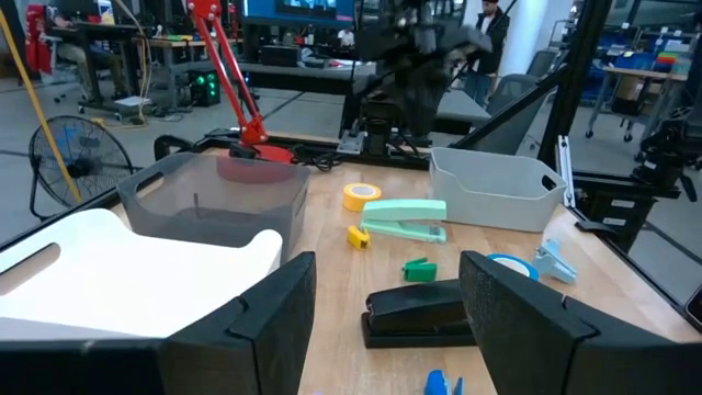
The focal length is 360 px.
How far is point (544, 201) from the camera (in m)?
0.513
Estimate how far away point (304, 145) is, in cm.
79.7
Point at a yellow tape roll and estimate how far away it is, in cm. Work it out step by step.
Pixel: (359, 192)
Opposite edges: (343, 197), (380, 197)
Size in pixels = 380 - 343 = 37 px
Real size: about 5.7 cm
Distance from the camera = focal length * real size / size in pixels = 360 * 5.7 / 37 = 55.5 cm
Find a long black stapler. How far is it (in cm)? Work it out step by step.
Pixel: (415, 316)
Opposite edges: (415, 285), (419, 347)
Size in pixels = sqrt((419 - 415)^2 + (347 - 285)^2) = 62 px
Real size: about 5.3 cm
Distance from the camera = focal length * real size / size in pixels = 360 * 5.3 / 62 = 30.8 cm
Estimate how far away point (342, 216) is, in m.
0.534
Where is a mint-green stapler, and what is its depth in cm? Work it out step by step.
Pixel: (388, 214)
Opposite edges: (403, 200), (403, 237)
Size in pixels = 237 - 200 = 37 px
Real size: about 5.2 cm
Distance from the camera = focal length * real size / size in pixels = 360 * 5.2 / 37 = 50.6 cm
